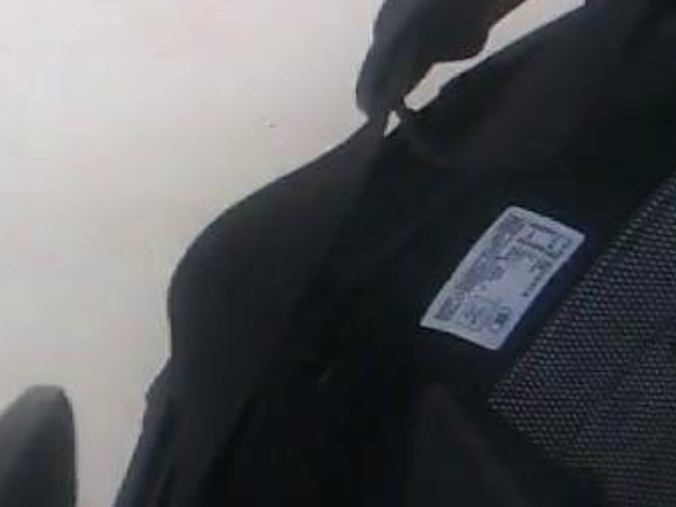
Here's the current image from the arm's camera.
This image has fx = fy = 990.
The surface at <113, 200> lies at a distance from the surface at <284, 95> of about 64 mm.
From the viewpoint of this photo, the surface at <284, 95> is 314 mm away.
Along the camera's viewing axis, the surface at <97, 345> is 315 mm out.
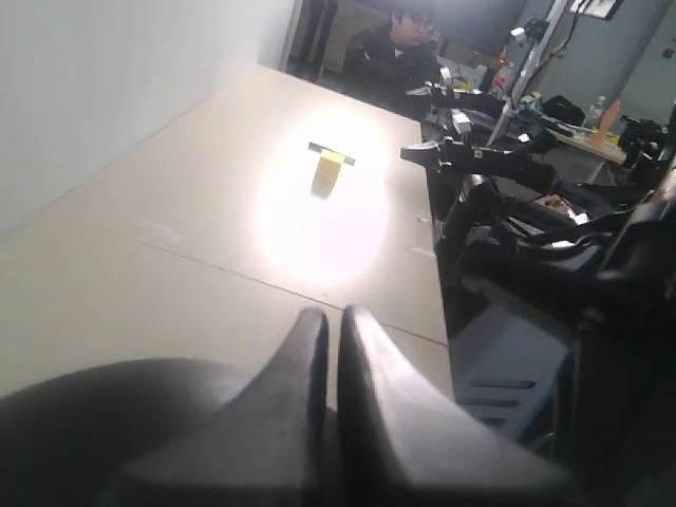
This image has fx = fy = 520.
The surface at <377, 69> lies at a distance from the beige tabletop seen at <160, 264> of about 1678 mm.
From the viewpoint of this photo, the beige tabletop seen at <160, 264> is 785 mm away.
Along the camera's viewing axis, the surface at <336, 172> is 1192 mm out.
